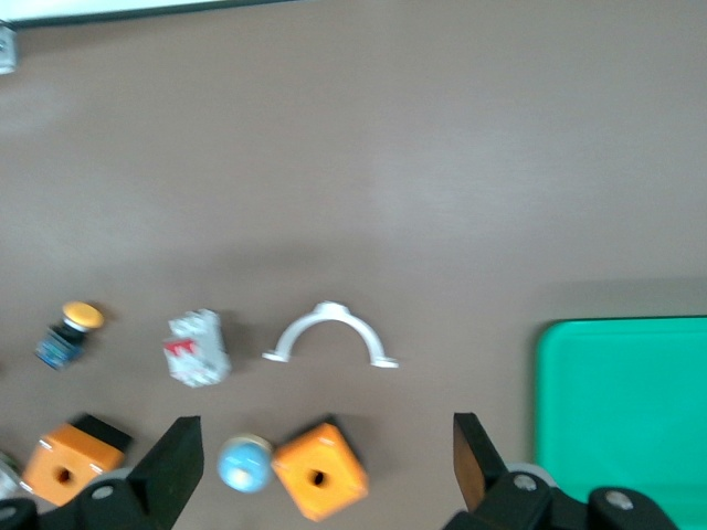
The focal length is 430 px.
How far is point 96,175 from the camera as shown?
517mm

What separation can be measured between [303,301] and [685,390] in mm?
476

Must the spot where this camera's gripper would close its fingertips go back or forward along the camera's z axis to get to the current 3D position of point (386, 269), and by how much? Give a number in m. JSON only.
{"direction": "forward", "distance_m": 0.351}

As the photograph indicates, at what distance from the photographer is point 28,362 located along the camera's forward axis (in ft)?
1.803

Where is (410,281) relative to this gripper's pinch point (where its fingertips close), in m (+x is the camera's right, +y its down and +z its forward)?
(0.076, -0.043, 0.351)

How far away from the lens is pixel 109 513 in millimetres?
95

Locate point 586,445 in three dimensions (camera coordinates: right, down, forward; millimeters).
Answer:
(285, 222, 526)

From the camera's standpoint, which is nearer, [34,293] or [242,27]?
[242,27]

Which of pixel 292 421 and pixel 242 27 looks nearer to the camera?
pixel 242 27

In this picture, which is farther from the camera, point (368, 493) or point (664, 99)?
point (368, 493)

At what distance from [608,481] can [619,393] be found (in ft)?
0.379

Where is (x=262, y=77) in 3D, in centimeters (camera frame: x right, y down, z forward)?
(-10.9, -22.0, 49.5)

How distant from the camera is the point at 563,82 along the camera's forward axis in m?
0.481

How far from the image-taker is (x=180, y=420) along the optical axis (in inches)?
5.70

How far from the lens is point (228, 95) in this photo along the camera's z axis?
1.637 ft

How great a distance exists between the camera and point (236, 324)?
531mm

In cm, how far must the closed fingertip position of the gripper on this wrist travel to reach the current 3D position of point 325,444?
34.2

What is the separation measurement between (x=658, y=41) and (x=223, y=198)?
0.525 metres

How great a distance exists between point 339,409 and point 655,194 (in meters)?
0.454

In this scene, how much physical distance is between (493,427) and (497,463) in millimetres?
460

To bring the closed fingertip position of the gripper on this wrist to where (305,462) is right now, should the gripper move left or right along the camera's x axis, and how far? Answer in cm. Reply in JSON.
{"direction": "left", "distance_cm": 4.6}

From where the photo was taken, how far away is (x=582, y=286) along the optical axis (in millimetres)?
506

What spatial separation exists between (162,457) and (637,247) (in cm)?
54.6

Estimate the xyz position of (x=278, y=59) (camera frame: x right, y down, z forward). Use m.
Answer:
(-0.089, -0.241, 0.492)

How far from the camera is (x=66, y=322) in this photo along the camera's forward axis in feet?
1.684
